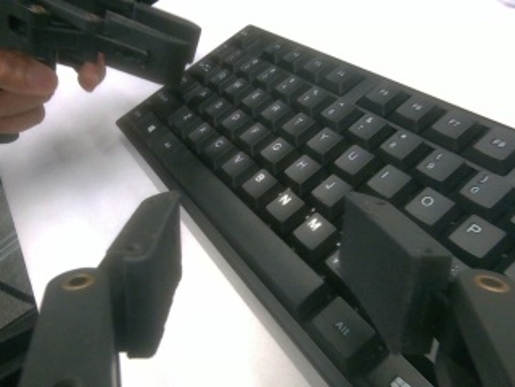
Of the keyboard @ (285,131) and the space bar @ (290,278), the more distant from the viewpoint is the keyboard.
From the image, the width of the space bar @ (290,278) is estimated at 17 mm.
